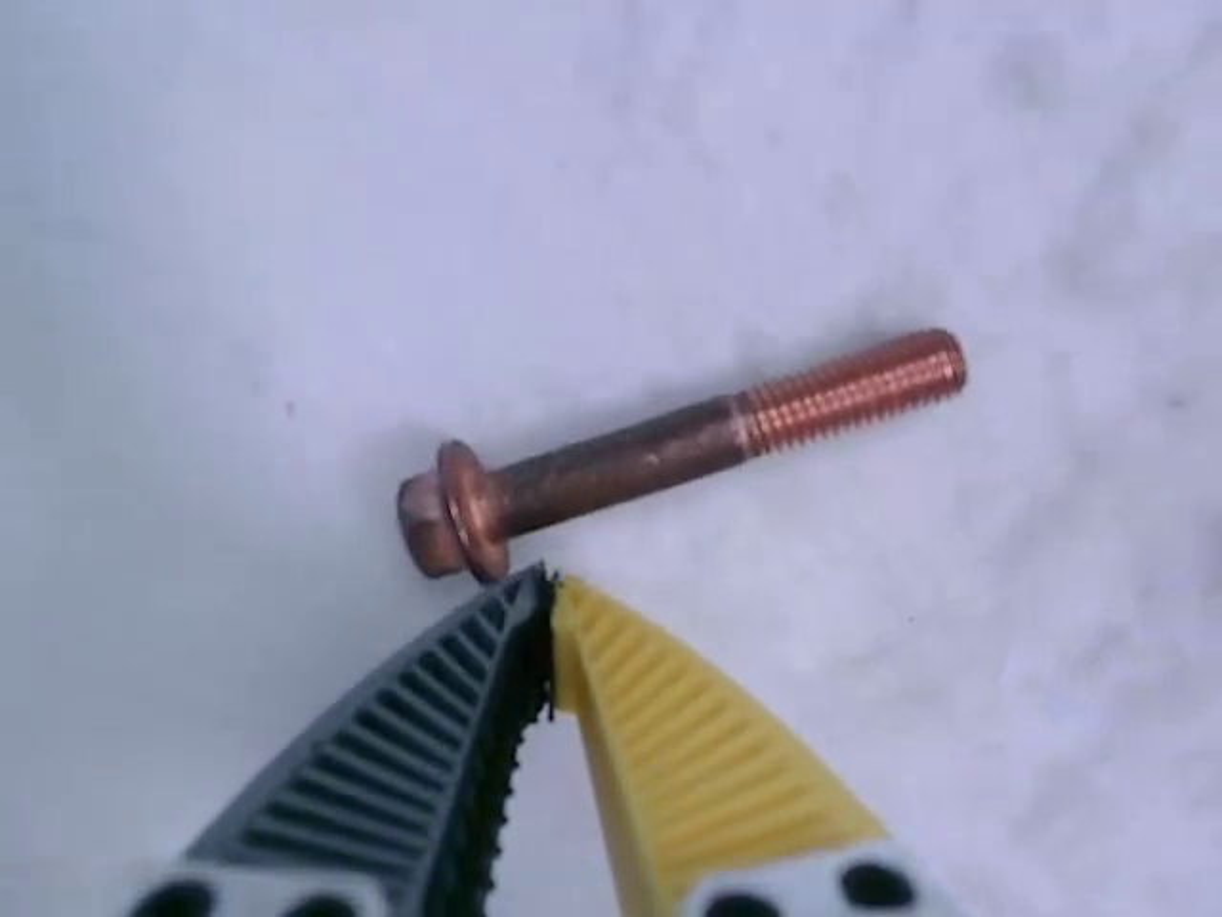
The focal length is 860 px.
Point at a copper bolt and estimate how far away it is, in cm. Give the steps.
Position in the image: (669, 447)
Edge pixels: (402, 528), (917, 406)
Span in the image = sqrt((917 - 402)^2 + (528 - 406)^2) = 529 px
Real span ≈ 7.2 cm
Depth = focal length * real span / span in the image = 860 * 7.2 / 529 = 11.7 cm
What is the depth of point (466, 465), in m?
0.12
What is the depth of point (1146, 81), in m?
0.10
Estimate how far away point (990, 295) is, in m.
0.11
